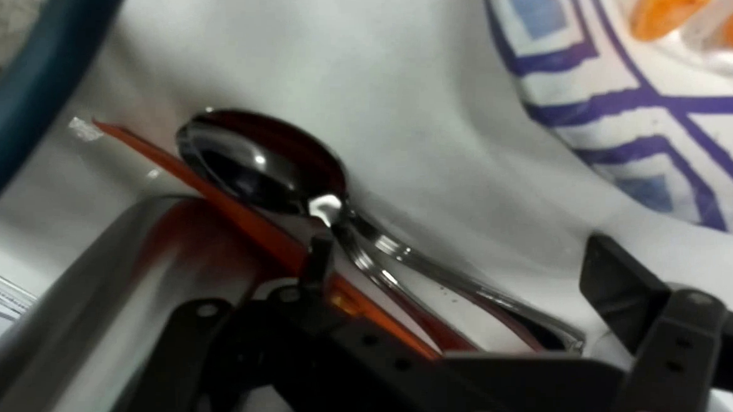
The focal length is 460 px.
Operator: Find an orange strip and give the pixel. Don't guess: give 'N/A' if it isn't shown.
Robot: x=269, y=240
Operator: Of point x=254, y=102 and point x=35, y=47, which sits deeper in the scene?
Robot: point x=254, y=102
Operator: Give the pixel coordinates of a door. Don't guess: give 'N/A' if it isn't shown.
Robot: N/A
